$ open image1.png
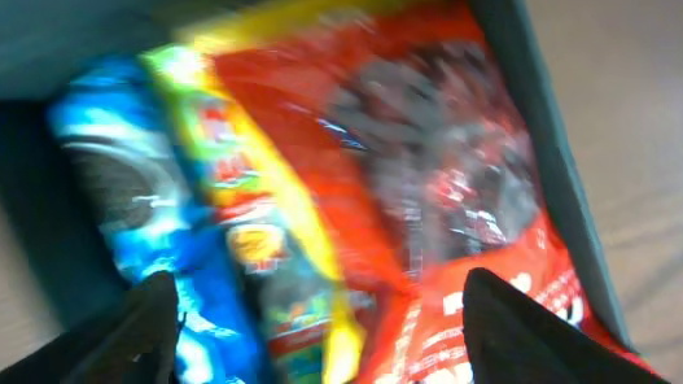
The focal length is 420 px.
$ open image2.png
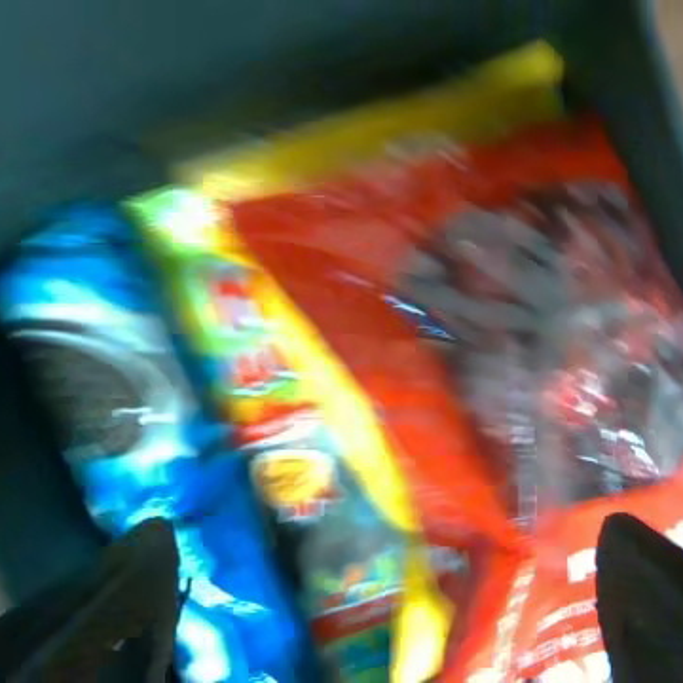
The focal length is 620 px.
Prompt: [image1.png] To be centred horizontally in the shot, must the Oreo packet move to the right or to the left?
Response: right

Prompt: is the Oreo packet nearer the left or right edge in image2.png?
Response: left

